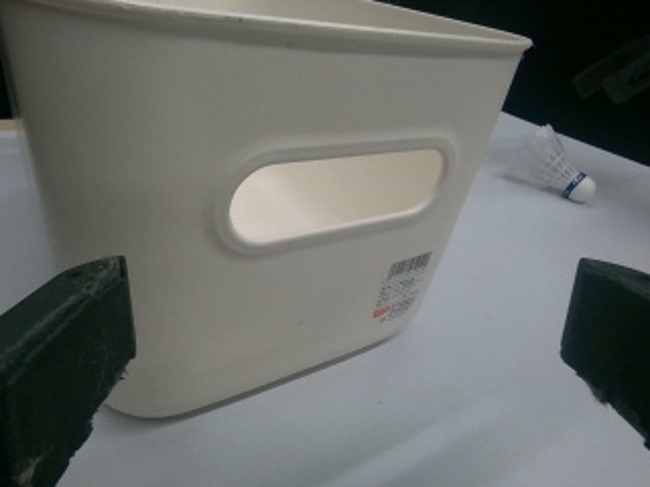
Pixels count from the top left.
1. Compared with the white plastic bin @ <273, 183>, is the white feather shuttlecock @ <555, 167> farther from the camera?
yes
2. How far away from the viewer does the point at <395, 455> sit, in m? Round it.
0.18 m
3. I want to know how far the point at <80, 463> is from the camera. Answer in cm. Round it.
16 cm
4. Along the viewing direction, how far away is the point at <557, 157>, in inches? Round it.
18 in
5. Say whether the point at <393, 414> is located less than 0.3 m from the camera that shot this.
yes
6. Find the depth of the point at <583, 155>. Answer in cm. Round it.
61 cm
